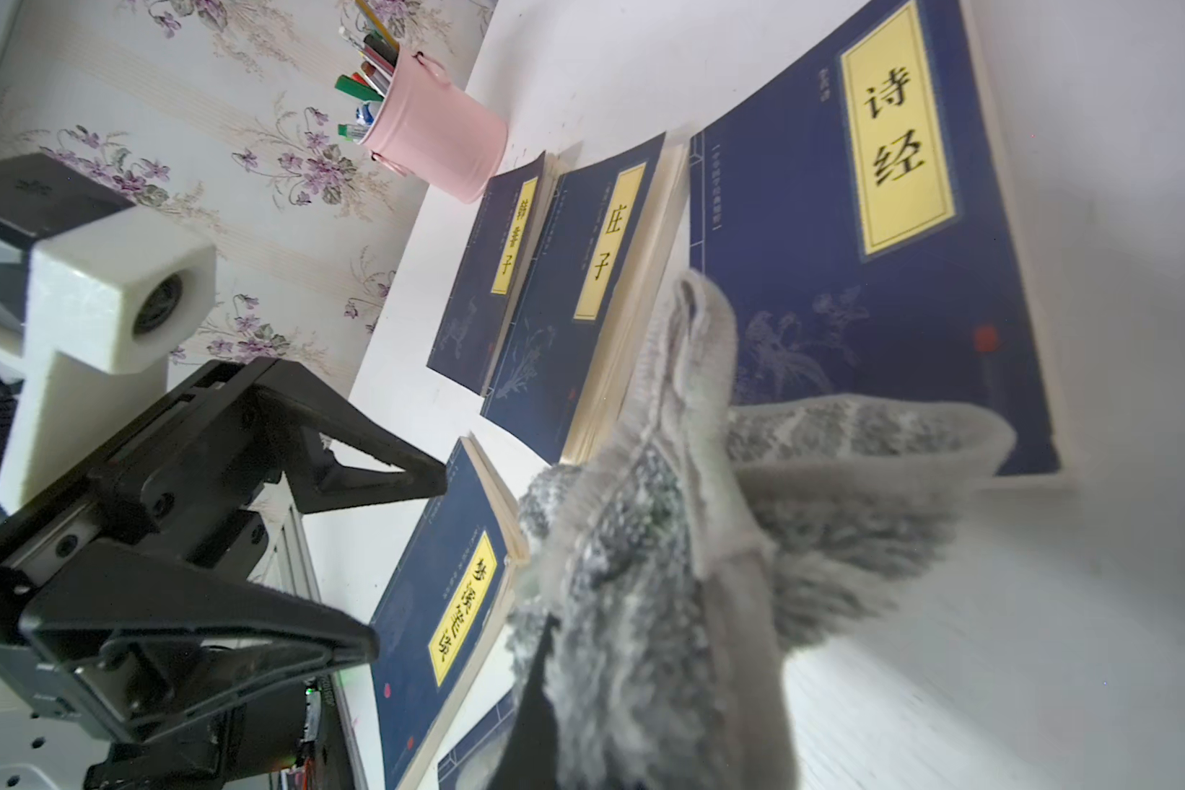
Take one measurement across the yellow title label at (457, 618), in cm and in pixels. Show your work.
True size ≈ 9.2 cm
Opposite edges: (433, 670), (492, 547)
Size in the image = sqrt((492 - 433)^2 + (670 - 547)^2) = 136 px
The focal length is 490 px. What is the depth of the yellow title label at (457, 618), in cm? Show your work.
Distance = focal length * true size / size in the image = 490 * 9.2 / 136 = 33.1 cm
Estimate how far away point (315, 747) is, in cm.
42.4
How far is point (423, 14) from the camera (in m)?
0.642
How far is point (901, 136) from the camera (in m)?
0.179
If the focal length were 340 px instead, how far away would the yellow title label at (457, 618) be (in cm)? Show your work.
Distance = focal length * true size / size in the image = 340 * 9.2 / 136 = 23.0 cm
